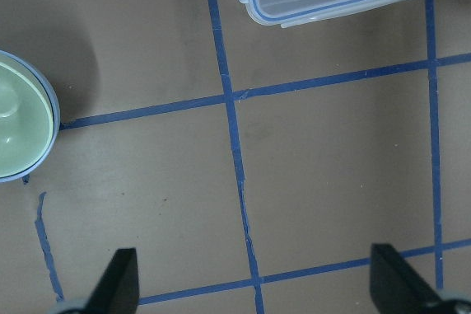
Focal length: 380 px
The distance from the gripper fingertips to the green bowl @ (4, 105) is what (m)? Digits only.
0.358
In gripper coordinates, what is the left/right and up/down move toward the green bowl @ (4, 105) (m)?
left: 0.247; up: 0.041
